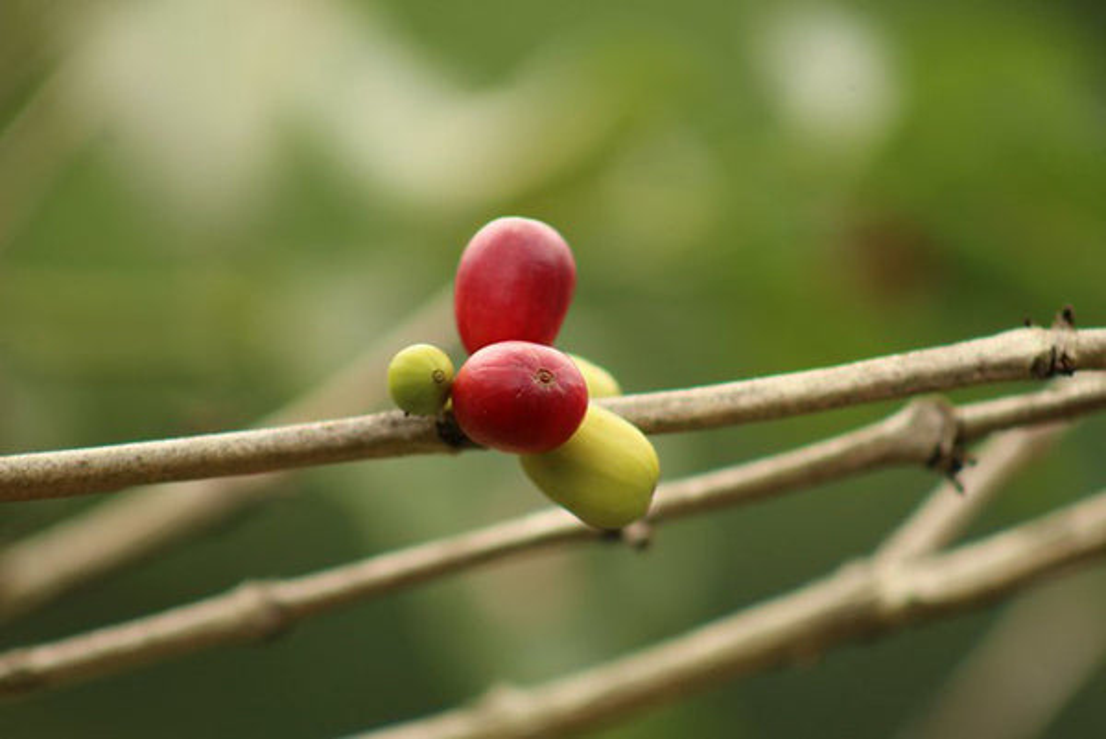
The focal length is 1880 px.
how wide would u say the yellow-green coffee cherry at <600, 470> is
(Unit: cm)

1.2 centimeters

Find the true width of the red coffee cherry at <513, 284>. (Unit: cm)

1.2 centimeters

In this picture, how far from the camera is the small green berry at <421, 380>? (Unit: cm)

18.6 centimeters

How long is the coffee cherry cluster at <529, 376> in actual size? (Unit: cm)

3.2 centimeters

